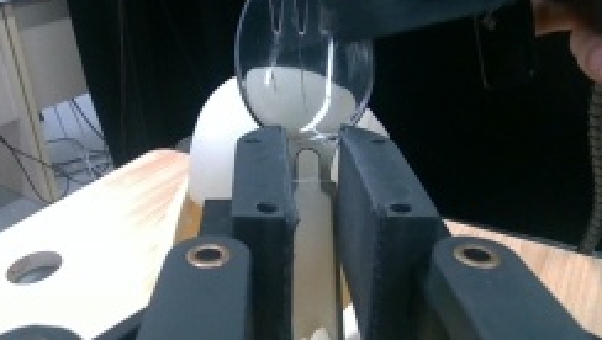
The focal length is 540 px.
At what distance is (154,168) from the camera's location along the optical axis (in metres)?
0.650

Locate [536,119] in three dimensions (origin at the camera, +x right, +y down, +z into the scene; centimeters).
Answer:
(41.8, -9.2, 98.5)

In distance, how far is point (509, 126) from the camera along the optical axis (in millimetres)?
1019

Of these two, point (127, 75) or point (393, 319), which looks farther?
point (127, 75)

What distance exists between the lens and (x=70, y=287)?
1.501ft

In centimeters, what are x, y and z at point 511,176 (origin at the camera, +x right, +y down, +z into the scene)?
(40.0, 1.0, 105.7)

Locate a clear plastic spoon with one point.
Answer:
[302, 75]

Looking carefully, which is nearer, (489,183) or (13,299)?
(13,299)

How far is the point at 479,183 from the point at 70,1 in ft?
3.605

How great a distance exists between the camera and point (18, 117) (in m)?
1.554

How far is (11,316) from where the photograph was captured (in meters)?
0.426

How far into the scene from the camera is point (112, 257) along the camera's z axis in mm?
494

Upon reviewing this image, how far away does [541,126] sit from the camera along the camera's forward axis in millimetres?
986

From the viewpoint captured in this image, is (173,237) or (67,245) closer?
(173,237)

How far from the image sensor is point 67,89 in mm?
1673

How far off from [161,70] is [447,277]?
1.574m

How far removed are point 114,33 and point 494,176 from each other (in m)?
1.047

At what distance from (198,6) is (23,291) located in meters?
1.205
